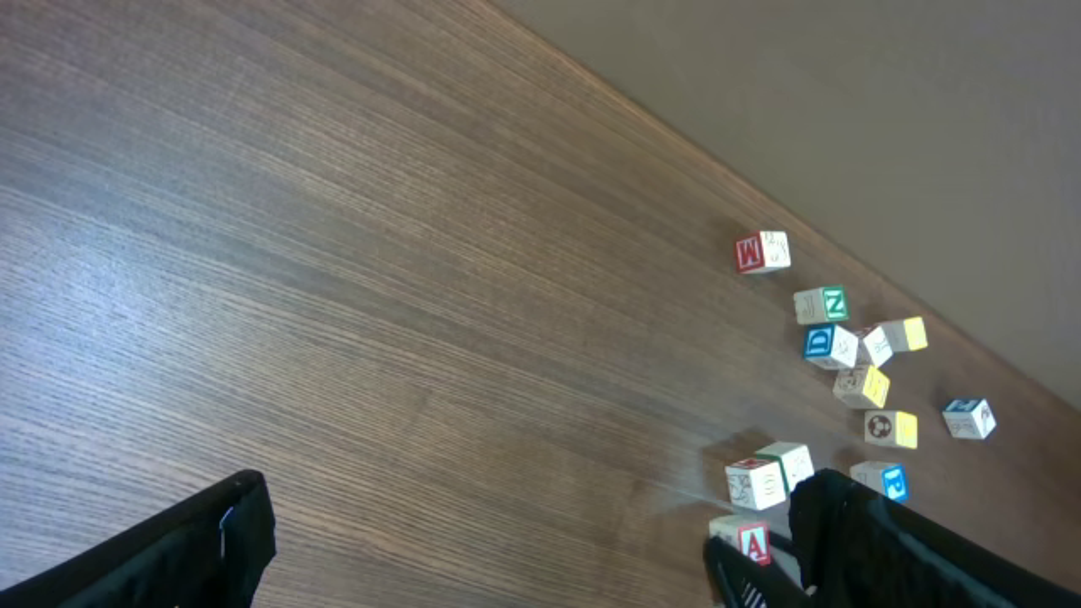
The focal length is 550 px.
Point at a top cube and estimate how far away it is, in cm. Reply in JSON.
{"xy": [764, 255], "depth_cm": 45.0}
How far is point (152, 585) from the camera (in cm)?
6.7
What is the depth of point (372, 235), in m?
0.348
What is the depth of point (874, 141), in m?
0.412
